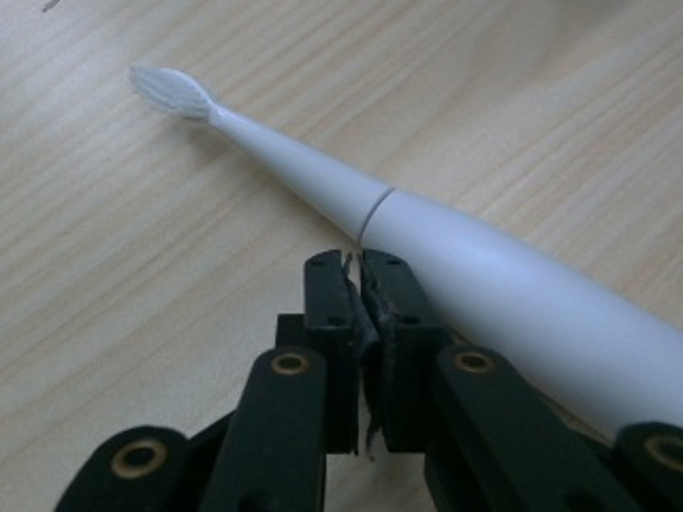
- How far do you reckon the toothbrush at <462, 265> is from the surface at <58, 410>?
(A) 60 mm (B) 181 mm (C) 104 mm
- C
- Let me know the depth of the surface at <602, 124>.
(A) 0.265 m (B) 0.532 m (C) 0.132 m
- C
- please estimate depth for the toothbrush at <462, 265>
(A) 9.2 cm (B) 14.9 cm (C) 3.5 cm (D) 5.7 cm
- A
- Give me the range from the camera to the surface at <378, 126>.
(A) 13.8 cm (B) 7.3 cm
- A
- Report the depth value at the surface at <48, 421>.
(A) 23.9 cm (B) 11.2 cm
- B
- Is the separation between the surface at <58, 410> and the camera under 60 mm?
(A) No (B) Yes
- A
